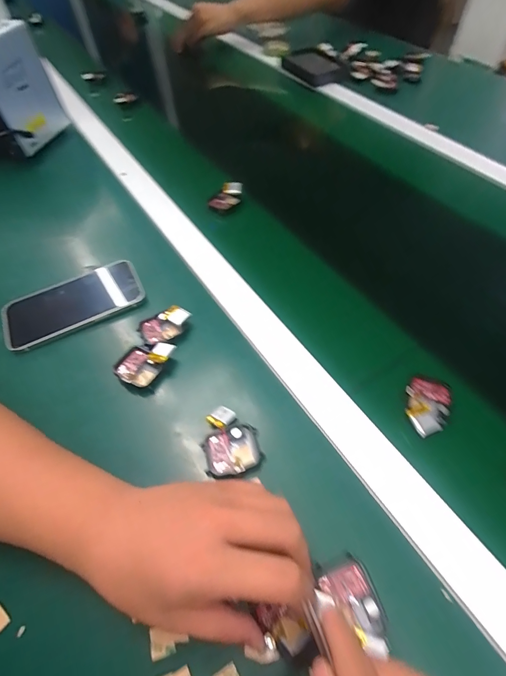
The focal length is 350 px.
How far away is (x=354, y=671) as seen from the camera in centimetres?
16.0

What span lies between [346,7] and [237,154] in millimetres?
560

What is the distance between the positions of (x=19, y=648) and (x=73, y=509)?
102mm

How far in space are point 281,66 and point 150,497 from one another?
2.849 ft

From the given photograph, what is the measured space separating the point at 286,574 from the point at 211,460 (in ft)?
0.380

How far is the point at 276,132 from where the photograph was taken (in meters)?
1.192

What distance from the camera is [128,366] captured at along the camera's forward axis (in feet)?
1.130

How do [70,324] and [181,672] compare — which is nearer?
[181,672]

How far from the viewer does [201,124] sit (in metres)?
1.136

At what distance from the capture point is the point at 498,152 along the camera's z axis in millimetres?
795

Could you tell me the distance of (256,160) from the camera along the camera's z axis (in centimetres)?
133.4

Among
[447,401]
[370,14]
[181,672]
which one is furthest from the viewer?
[370,14]

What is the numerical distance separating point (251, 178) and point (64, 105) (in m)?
0.797

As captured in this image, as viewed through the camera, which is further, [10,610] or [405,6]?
[405,6]

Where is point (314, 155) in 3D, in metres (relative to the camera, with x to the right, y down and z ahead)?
(0.225, -0.665, 1.292)

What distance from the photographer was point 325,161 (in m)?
1.281

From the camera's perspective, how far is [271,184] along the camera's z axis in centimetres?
140.7

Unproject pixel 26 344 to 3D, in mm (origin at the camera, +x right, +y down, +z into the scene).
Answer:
(-233, 7, 366)

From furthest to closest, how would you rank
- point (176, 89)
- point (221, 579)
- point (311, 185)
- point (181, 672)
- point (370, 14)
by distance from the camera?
point (311, 185), point (176, 89), point (370, 14), point (181, 672), point (221, 579)

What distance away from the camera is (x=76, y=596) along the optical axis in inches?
9.84

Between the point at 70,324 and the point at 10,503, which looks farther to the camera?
the point at 70,324

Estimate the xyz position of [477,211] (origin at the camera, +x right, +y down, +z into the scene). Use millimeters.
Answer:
(612, -345, 967)

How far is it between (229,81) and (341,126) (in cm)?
37.8
